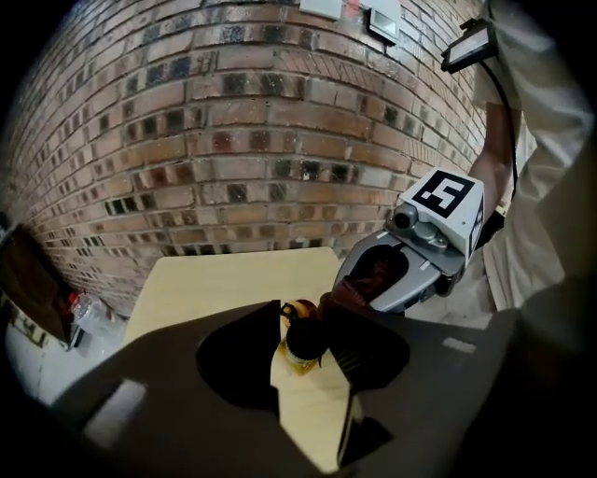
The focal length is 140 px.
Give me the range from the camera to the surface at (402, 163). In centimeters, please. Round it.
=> 35
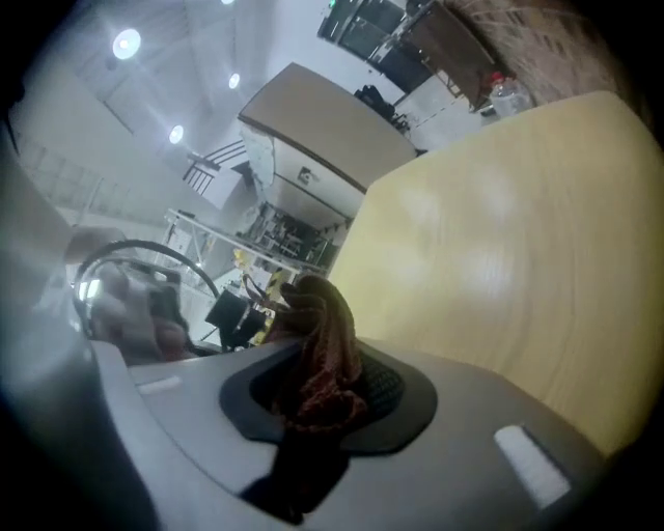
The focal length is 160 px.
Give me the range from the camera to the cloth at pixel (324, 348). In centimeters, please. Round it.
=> 8
